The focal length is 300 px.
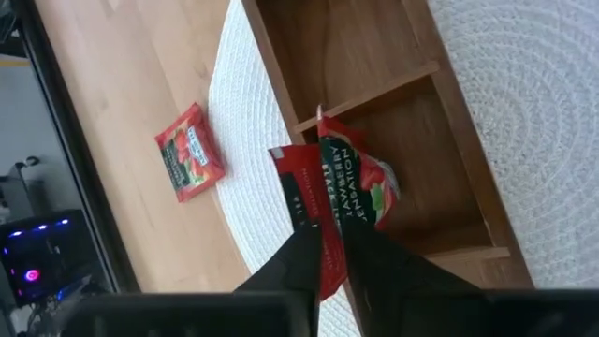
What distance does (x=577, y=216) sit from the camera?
0.162 m

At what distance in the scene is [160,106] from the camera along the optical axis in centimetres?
26.9

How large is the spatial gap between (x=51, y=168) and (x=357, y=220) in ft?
9.391

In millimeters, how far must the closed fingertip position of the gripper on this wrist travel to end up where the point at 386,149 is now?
86

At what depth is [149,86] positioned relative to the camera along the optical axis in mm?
273

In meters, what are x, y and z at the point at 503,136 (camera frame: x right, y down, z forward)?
(0.116, -0.020, 0.174)

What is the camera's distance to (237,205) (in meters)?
0.240

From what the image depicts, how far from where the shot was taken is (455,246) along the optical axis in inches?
6.24

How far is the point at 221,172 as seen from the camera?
0.787ft

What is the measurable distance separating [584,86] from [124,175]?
37.1cm

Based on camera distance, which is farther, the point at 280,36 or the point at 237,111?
the point at 237,111

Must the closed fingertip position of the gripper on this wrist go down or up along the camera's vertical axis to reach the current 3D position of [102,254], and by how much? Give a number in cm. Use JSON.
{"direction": "down", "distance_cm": 7.0}

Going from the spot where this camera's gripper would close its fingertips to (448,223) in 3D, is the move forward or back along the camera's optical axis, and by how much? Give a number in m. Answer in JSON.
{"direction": "forward", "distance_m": 0.059}

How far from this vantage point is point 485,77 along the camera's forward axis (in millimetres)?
174

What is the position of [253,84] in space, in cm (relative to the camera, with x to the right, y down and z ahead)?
(-3.5, -6.2, 21.5)

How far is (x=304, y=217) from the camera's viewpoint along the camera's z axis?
0.102m

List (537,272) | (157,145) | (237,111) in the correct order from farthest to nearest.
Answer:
(157,145)
(237,111)
(537,272)

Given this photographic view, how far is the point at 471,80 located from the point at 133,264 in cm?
36.0

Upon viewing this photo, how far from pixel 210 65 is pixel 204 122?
0.143ft

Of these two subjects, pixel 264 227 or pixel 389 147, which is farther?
pixel 264 227

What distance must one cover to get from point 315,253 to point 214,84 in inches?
7.61

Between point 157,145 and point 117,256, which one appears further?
point 117,256

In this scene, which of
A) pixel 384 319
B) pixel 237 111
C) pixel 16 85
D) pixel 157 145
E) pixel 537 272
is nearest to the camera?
pixel 384 319

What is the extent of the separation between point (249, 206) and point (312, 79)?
0.106m

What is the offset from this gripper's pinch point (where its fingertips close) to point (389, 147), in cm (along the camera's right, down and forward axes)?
(4.1, -3.3, 6.8)

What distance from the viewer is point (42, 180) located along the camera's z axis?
2.349 m

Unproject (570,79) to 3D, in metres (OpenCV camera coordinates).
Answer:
(0.139, -0.048, 0.155)
